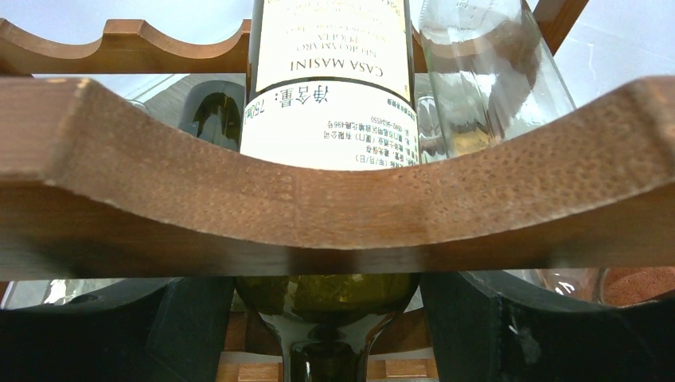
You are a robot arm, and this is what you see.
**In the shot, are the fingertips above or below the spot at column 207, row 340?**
above

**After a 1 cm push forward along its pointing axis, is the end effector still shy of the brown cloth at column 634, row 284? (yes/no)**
yes

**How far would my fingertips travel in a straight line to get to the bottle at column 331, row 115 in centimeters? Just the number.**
5.9

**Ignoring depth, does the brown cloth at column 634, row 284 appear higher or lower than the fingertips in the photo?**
lower

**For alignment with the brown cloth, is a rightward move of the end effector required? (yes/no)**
yes

